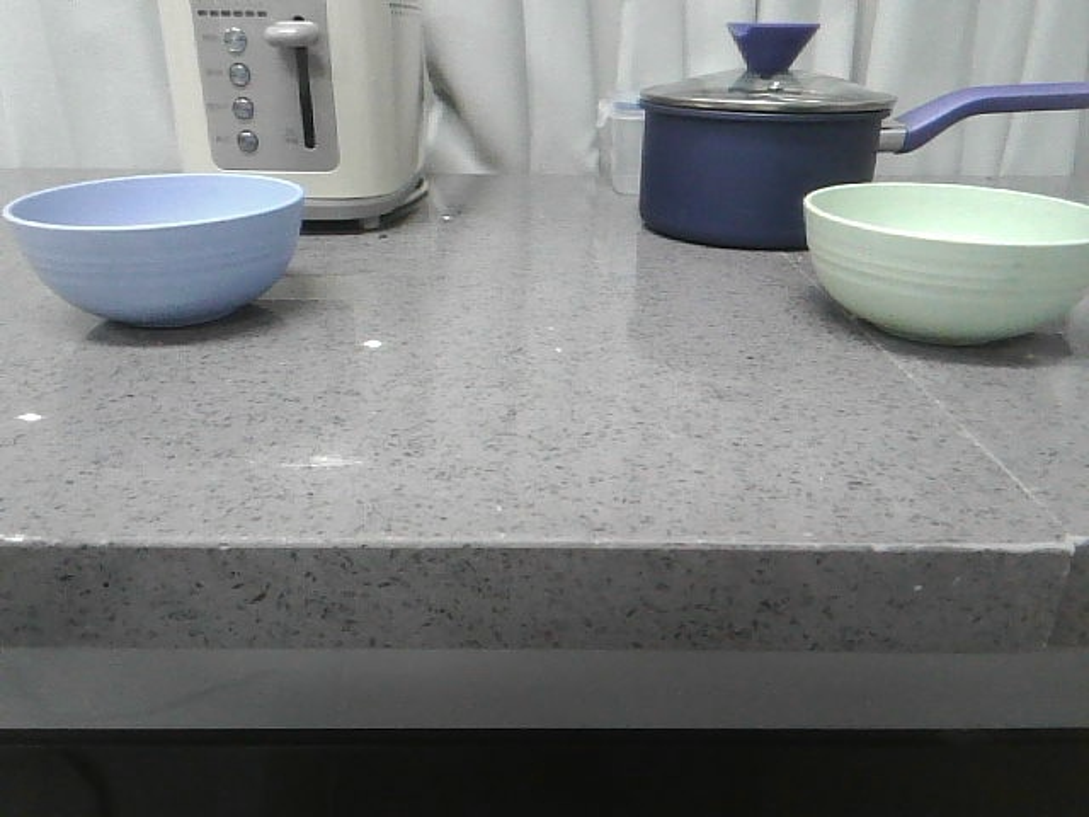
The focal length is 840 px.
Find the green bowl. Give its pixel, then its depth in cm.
(952, 264), 34.1 cm
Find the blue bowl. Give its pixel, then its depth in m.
(133, 249), 0.356 m
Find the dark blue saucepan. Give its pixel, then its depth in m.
(737, 160), 0.525 m
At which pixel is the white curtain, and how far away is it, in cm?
(511, 85), 83.8 cm
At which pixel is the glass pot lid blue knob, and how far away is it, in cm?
(773, 48), 55.3 cm
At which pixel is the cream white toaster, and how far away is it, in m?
(325, 97), 0.544 m
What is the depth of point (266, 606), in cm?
25.2
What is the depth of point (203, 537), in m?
0.245
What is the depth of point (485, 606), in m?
0.252
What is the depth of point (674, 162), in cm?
55.0
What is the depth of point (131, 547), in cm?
24.5
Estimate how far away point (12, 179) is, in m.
0.850
